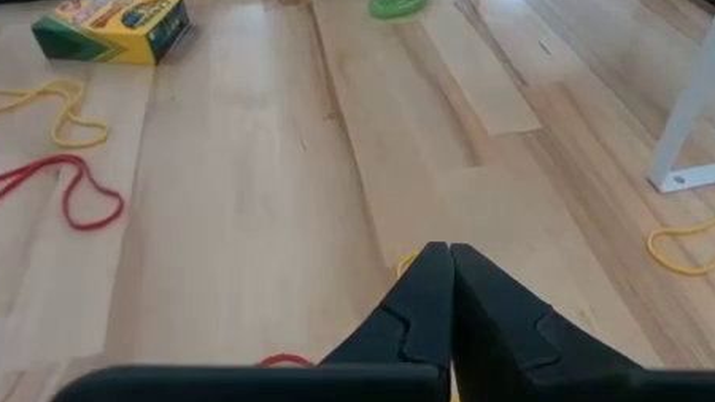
(1) What's the depth of the spot at (x=278, y=318) in this frame, in metres? A rough figure will do.
Solution: About 0.26 m
(2) Which is farther out, the spot at (x=216, y=29) or the spot at (x=81, y=220)?
Solution: The spot at (x=216, y=29)
(3) In this image, is the spot at (x=528, y=248) over 0.2 m away from the camera?
Solution: Yes
(4) Checking: how far is the spot at (x=123, y=289) from my camera right now, in metres? A rough figure will do.
Solution: About 0.28 m
(5) Give me the depth of the spot at (x=116, y=186). [metres] A rough figure will do.
Solution: About 0.33 m
(6) Please report the distance between the lens and the spot at (x=687, y=232). [metres] A rough figure will do.
Solution: About 0.28 m
